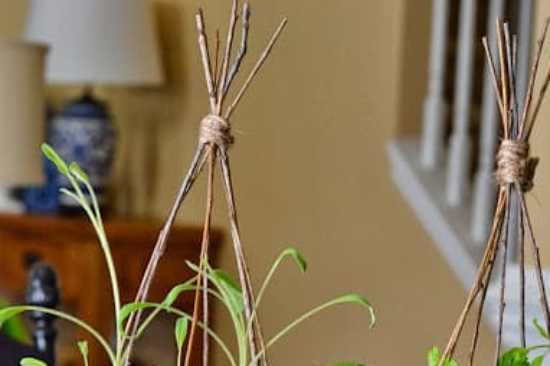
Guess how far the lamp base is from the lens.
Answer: 4.97 meters
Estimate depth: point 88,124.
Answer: 4.96 meters
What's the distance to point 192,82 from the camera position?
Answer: 4.98 meters
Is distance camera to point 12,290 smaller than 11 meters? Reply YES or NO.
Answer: YES
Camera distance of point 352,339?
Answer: 4.61 meters
